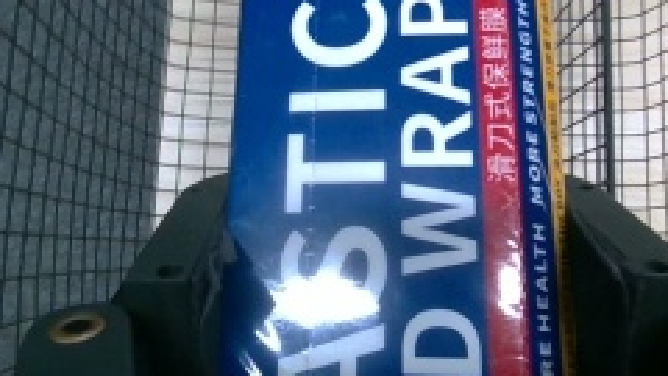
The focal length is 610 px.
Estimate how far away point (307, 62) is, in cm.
9.3
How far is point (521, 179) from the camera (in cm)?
8.5
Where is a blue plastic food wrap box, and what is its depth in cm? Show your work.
Position in the image: (393, 190)
Opposite edges: (229, 178), (560, 178)
Size in the image = 560 - 229 = 331 px
Real size ≈ 4.8 cm
Distance = focal length * real size / size in the image = 610 * 4.8 / 331 = 8.8 cm
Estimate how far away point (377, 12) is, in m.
0.094
